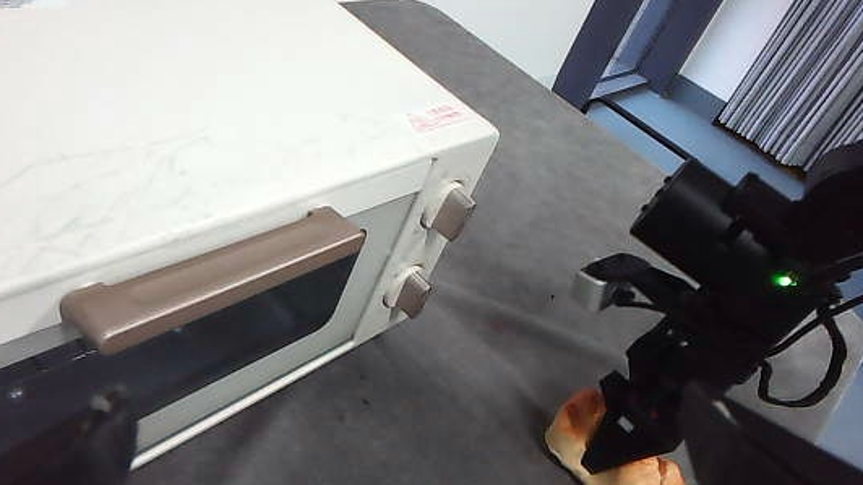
Query: What is the current distance between the fingertips and the golden-brown lumpy bread at (x=622, y=472)?
Result: Approx. 42.0 cm.
